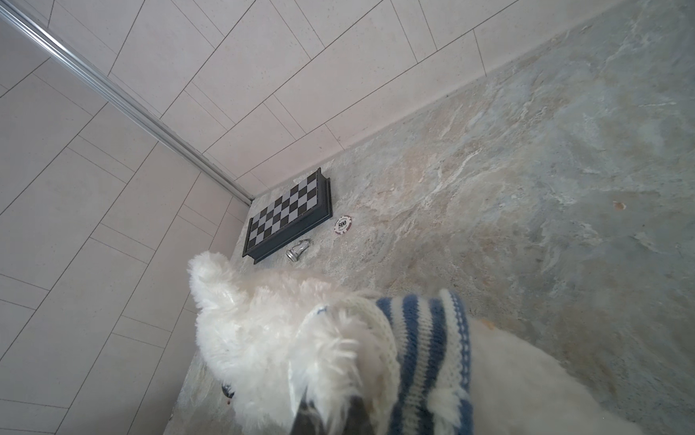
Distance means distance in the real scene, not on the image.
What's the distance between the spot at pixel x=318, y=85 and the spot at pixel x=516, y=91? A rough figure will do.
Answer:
Around 15 in
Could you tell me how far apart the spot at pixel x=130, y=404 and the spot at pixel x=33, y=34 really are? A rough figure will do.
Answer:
Around 31 in
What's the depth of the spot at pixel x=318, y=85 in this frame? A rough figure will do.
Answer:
Around 23 in
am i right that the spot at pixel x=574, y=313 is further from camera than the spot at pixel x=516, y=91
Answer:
Nope
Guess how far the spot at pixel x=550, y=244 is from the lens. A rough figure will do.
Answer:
Around 12 in
